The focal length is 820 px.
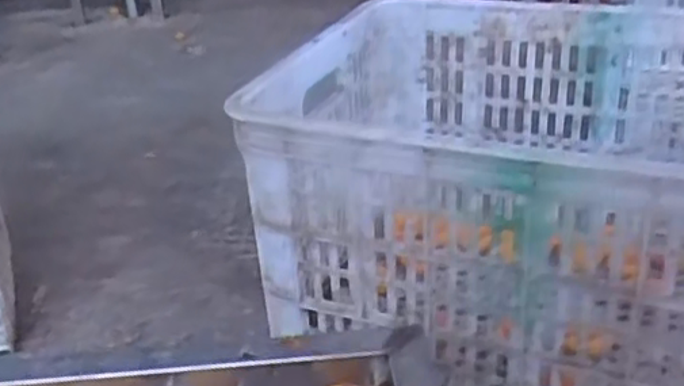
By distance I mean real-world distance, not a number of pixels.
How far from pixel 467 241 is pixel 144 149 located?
1332 millimetres

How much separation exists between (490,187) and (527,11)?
0.337 m

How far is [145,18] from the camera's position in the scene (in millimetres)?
2430

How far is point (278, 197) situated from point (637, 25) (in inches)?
16.87

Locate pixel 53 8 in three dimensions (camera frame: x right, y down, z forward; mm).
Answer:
(-857, -548, 2368)

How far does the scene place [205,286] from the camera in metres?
1.403

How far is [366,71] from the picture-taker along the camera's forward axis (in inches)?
34.56

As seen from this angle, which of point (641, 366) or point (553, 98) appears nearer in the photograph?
point (641, 366)

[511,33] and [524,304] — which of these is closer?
[524,304]

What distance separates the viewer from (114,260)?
1.457m

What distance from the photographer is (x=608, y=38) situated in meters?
0.868

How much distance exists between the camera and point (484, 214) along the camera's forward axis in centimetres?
61.7

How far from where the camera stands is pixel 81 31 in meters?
2.345

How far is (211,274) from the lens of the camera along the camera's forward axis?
1.418m

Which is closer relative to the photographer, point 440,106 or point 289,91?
point 289,91

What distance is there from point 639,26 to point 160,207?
40.33 inches

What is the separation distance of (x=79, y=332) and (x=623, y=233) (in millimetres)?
992

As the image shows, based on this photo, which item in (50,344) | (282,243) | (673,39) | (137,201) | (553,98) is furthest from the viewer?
(137,201)

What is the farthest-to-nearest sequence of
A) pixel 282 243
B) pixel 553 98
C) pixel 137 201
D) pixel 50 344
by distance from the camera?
pixel 137 201 → pixel 50 344 → pixel 553 98 → pixel 282 243

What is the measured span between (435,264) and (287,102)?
22.2cm

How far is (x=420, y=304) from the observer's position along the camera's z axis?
2.276 feet

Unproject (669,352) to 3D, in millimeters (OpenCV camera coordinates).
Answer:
(241, 118, 623)

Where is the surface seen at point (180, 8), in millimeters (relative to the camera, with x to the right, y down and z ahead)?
(-496, -567, 2481)
